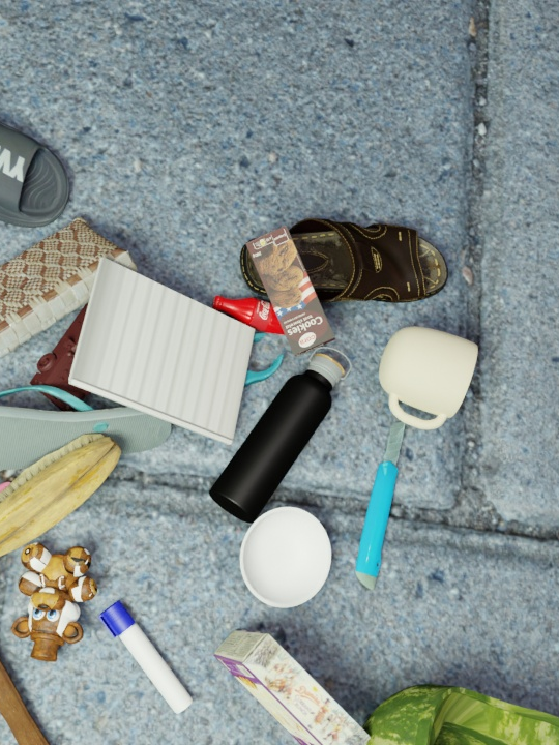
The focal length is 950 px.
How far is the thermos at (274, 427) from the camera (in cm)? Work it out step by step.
Edge pixels: (340, 352), (227, 512)
Physical size parallel to the image plane ≈ 22.6 cm
Apparent size = sqrt((340 - 227)^2 + (512 - 352)^2) = 196 px
Depth = focal length * physical size / apparent size = 950 * 22.6 / 196 = 109.5 cm
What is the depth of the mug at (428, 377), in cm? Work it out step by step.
Edge pixels: (426, 327), (426, 429)
Physical size parallel to the image plane ≈ 12.2 cm
Apparent size = 429 - 327 = 102 px
Depth = focal length * physical size / apparent size = 950 * 12.2 / 102 = 113.6 cm
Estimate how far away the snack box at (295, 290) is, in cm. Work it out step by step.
Edge pixels: (264, 234), (313, 348)
Physical size parallel to the image plane ≈ 14.4 cm
Apparent size = sqrt((313 - 264)^2 + (348 - 234)^2) = 124 px
Depth = focal length * physical size / apparent size = 950 * 14.4 / 124 = 110.3 cm
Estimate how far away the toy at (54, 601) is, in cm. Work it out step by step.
Edge pixels: (42, 544), (42, 661)
Physical size parallel to the image plane ≈ 12.2 cm
Apparent size = 661 - 544 = 117 px
Depth = focal length * physical size / apparent size = 950 * 12.2 / 117 = 99.1 cm
